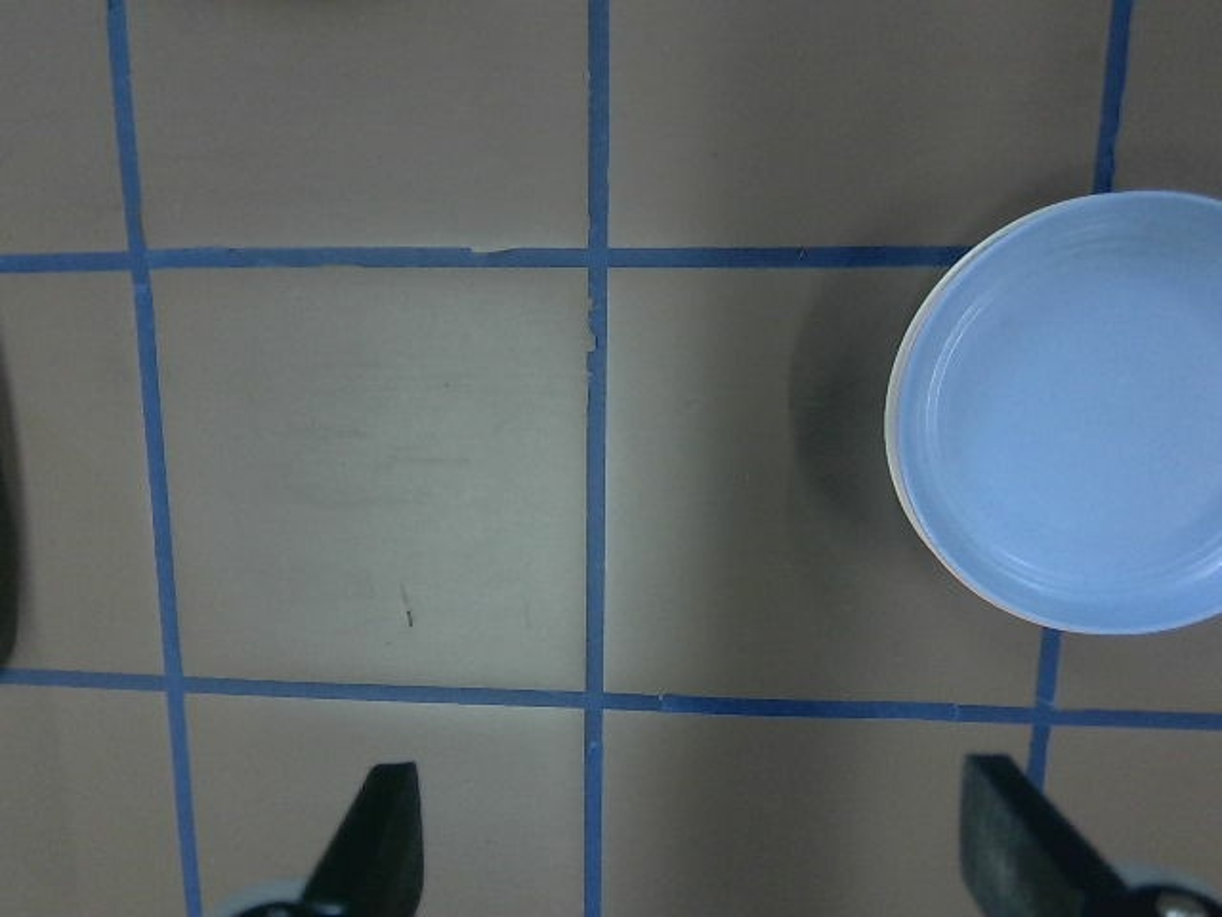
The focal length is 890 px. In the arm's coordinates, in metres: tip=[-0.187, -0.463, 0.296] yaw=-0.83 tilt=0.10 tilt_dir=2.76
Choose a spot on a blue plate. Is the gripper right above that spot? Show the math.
Blue plate: at (1054, 400)
Spot straight below the gripper: (696, 479)
Error right in the picture ≈ 0.175 m
Error up in the picture ≈ 0.040 m
Picture right, in the arm's axes = (cos(yaw), sin(yaw)) = (cos(-0.83), sin(-0.83)) = (0.675, -0.738)
Picture up, in the arm's axes = (-sin(yaw), cos(yaw)) = (0.738, 0.675)
Move = error right × picture right + error up × picture up = 0.175 × (0.675, -0.738) + 0.040 × (0.738, 0.675) = (0.148, -0.102) m
New position = tip + move = (-0.187, -0.463) + (0.148, -0.102) = (-0.039, -0.565) m
Distance to move = √(0.148² + (-0.102)²) = 0.180 m
Lined up (within 0.02 m)? 0.180 ≥ 0.02, so no
